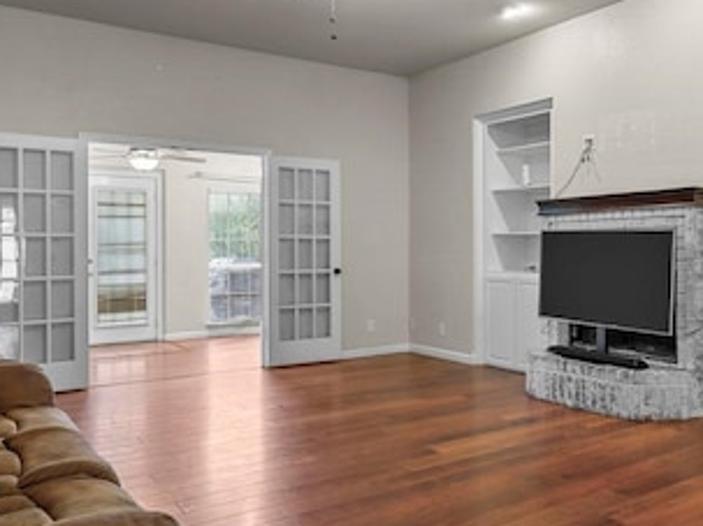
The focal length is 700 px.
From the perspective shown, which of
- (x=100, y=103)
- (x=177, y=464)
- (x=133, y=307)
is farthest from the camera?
(x=133, y=307)

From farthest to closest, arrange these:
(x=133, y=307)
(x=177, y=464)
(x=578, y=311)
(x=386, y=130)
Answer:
(x=133, y=307) > (x=386, y=130) > (x=578, y=311) > (x=177, y=464)

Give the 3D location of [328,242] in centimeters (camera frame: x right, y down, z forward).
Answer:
(-21, -23, 745)

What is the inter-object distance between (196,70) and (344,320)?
290 centimetres

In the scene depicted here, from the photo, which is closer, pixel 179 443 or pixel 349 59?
pixel 179 443

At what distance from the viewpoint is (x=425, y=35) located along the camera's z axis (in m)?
6.23

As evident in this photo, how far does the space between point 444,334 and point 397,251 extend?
3.66ft

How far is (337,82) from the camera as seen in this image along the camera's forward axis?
7.43 m

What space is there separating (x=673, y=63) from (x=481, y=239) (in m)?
2.60

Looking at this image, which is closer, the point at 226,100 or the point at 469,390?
the point at 469,390

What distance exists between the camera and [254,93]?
7.01 metres

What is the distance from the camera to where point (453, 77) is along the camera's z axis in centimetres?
710

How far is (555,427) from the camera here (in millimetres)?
4438

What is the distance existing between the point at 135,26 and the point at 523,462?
4943mm

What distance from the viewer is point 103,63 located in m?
6.33

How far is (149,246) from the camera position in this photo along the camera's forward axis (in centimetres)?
972

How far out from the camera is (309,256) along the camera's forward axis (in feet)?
24.1

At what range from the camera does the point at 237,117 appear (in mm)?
6933

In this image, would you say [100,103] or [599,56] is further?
[100,103]

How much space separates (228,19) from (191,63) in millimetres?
860

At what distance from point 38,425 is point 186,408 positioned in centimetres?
249

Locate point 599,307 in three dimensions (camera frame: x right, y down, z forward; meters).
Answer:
(1.91, 0.34, 5.12)

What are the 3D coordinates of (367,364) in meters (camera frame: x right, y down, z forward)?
(0.20, 1.02, 7.08)
